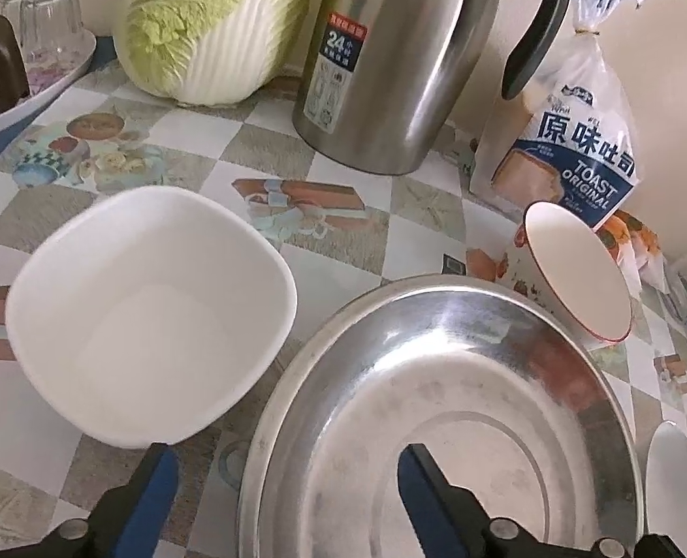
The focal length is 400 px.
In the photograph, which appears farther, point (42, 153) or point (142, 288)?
point (42, 153)

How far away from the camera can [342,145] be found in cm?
31.4

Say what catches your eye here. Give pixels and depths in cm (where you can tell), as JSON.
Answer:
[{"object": "small tray", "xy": [6, 118], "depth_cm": 24.3}, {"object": "big shiny metal basin", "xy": [444, 460]}, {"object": "white square bowl", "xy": [150, 323], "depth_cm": 19.4}]

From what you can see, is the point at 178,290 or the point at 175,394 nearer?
the point at 175,394

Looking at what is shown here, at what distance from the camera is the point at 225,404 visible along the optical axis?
0.126 m

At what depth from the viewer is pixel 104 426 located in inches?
4.30

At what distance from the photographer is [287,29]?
0.892 feet

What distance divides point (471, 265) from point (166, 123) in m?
0.269

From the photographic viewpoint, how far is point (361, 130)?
0.301m

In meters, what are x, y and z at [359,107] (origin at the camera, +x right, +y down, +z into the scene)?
(0.016, -0.131, 0.286)

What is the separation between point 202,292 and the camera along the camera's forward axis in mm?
201

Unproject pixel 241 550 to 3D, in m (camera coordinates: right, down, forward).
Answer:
(-0.029, 0.082, 0.098)

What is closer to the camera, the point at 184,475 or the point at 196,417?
the point at 196,417

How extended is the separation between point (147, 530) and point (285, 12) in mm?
318

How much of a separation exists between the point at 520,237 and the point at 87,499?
0.290 meters

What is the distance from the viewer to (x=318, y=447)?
15.6 centimetres

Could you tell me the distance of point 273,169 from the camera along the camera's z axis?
0.295m

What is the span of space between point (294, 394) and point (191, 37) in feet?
0.837
